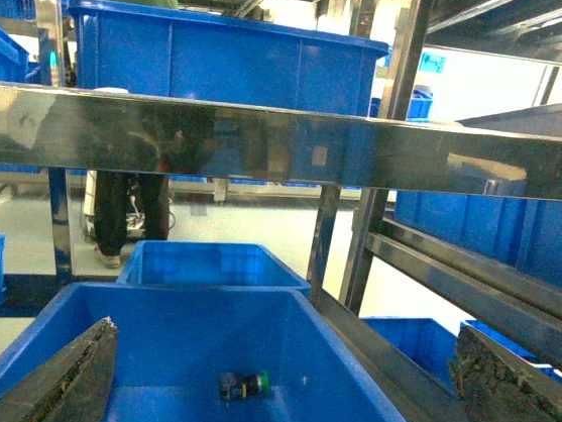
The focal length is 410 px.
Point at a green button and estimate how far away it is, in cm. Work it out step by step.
Position in the image: (246, 385)
Endpoints: (219, 388), (269, 381)
Size in the image = √((269 - 219)² + (388 - 381)²) = 50 px
Actual size ≈ 7.8 cm
Distance = focal length · actual size / size in the image = 410 · 7.8 / 50 = 64.0 cm
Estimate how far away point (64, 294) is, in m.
0.555
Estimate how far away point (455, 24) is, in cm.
94.1
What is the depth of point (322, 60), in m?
0.654
